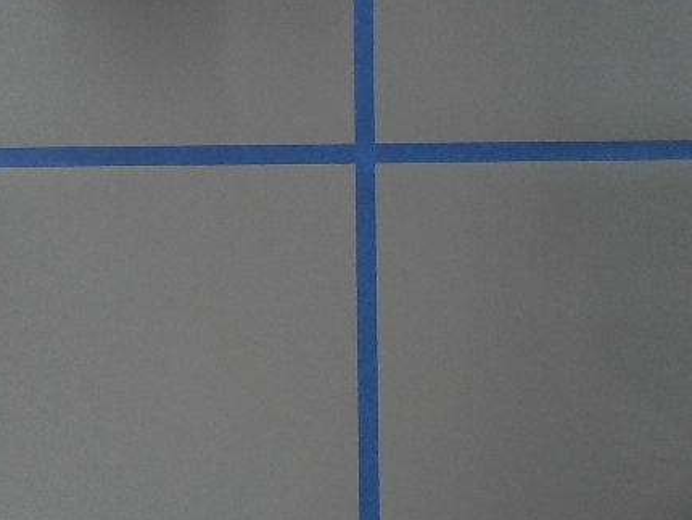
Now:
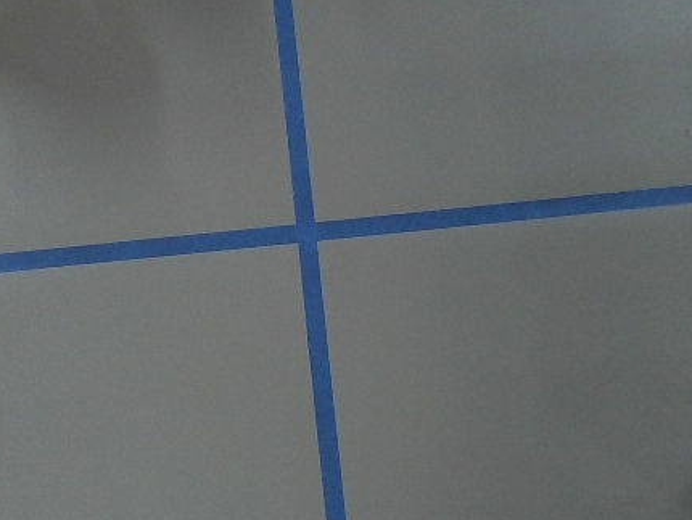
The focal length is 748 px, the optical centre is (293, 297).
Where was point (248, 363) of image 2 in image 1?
[293, 283]
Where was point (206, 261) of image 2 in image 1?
[258, 174]
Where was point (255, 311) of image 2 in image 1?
[304, 231]
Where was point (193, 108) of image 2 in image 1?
[258, 11]
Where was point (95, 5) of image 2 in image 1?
out of view
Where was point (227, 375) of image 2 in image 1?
[270, 294]
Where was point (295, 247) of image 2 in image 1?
[352, 167]
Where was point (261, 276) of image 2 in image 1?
[314, 195]
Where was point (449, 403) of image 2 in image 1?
[495, 343]
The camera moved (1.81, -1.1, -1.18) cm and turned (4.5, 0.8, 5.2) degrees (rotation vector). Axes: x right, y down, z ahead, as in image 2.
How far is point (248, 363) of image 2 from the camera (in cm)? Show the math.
Same point in image 1: (293, 283)
Lens distortion: small
Without the rotation = (293, 283) rotated by (-4.5, -0.8, -5.2) degrees = (284, 342)
Parallax in x = 284 − 248 = 36 px
Pixels from centre = 284 − 293 = -9 px
Depth = (focal length × move right − pixels from centre × move ahead) ÷ parallax = (748 × 1.81 − (-9) × (-1.18)) ÷ 36 = (1353.88 − 10.62) ÷ 36 = 1343.26 ÷ 36 = 37.3 cm
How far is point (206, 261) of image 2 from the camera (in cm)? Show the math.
Same point in image 1: (258, 174)
Lens distortion: small
Without the rotation = (258, 174) rotated by (-4.5, -0.8, -5.2) degrees = (240, 238)
Parallax in x = 240 − 206 = 34 px
Pixels from centre = 240 − 293 = -53 px
Depth = (focal length × move right − pixels from centre × move ahead) ÷ parallax = (748 × 1.81 − (-53) × (-1.18)) ÷ 34 = (1353.88 − 62.54) ÷ 34 = 1291.34 ÷ 34 = 38.0 cm
